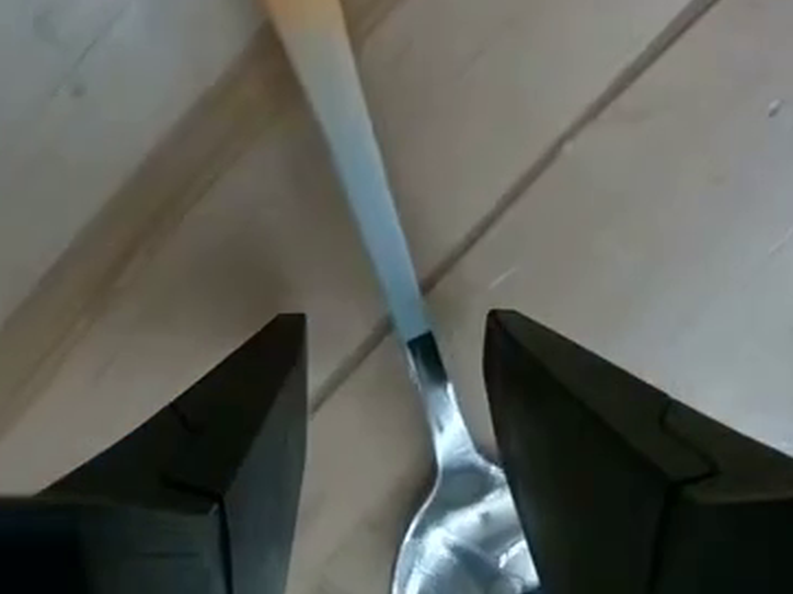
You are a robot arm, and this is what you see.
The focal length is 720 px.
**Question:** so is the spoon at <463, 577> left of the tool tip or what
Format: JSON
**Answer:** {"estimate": false}

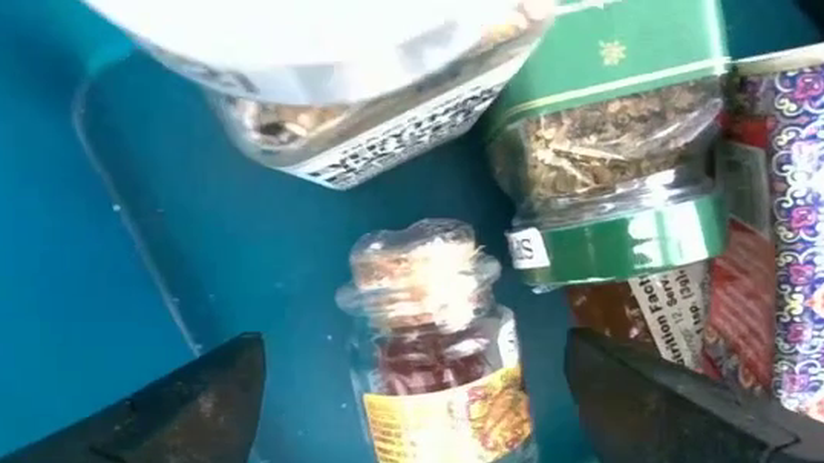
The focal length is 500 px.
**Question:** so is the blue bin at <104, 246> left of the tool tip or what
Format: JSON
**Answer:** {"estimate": true}

